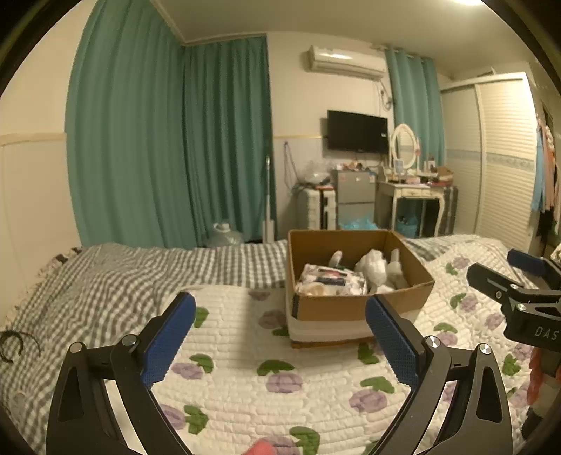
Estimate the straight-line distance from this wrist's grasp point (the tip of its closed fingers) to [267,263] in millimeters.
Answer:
398

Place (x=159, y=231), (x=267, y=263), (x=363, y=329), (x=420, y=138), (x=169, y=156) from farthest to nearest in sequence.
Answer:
(x=420, y=138)
(x=169, y=156)
(x=159, y=231)
(x=267, y=263)
(x=363, y=329)

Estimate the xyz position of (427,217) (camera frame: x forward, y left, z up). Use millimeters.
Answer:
(2176, -1810, 219)

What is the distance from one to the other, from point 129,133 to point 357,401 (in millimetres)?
1531

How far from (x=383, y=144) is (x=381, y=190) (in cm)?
52.4

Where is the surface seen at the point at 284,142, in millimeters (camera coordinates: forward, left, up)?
(2042, -56, 941)

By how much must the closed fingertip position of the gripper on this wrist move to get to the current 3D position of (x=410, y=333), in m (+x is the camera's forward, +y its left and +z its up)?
(-0.064, -0.052, -0.004)

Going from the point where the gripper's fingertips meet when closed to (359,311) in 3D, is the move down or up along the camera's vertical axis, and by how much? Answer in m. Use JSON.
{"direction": "down", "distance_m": 0.063}

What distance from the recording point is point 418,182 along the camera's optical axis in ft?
6.287

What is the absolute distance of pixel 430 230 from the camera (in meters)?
2.137

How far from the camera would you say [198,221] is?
219.0 centimetres

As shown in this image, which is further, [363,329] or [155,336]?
[363,329]

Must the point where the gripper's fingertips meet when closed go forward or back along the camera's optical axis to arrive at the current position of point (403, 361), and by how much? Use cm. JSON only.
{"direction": "back", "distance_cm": 6.8}

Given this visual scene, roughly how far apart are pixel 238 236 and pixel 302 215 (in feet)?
2.154

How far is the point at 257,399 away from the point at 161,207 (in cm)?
159.2

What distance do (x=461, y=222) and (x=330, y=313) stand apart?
273.9 centimetres

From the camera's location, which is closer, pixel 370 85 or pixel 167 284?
pixel 167 284

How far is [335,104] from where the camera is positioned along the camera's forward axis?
191.9 centimetres

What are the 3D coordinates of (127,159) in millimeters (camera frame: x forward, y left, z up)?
(1004, 905, 458)

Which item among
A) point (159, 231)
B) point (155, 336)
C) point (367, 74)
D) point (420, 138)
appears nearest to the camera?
point (155, 336)

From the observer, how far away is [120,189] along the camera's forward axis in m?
0.957

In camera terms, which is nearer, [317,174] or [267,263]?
[267,263]

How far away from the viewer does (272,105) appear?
75.78 inches

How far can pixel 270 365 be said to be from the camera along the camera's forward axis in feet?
0.889

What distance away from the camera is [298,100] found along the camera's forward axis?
190.8cm

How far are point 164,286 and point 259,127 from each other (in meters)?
2.032

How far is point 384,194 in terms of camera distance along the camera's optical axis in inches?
79.90
